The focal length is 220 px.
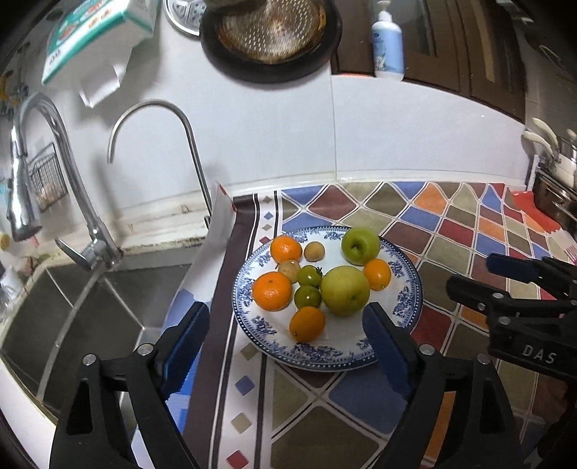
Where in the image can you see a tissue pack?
(94, 32)

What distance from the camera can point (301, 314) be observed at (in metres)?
0.19

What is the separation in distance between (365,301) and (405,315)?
47 millimetres

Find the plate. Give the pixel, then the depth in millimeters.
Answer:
(409, 269), 240 millimeters

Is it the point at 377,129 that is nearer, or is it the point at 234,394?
the point at 234,394

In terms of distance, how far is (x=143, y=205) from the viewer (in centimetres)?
41.0

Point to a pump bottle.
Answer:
[388,43]

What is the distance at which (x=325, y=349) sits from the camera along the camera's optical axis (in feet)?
0.60

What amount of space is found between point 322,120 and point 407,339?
0.37m

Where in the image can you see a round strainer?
(271, 28)

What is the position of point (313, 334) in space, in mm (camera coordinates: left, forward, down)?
(-25, 187, 81)

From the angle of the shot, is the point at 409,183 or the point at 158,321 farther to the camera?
the point at 409,183

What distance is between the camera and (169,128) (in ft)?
1.07

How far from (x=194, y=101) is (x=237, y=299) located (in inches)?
13.16

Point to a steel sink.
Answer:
[90, 318]

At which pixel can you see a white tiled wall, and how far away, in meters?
[288, 144], 0.364 meters

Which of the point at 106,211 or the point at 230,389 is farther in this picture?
the point at 106,211

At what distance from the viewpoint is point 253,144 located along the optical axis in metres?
0.36

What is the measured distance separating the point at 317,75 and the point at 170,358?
40.7cm

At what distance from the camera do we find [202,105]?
30.9cm

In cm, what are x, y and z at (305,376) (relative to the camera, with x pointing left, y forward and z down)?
(-1.7, 17.1, 11.6)

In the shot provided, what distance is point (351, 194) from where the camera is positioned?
15.43 inches

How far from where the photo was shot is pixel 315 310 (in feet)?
0.65
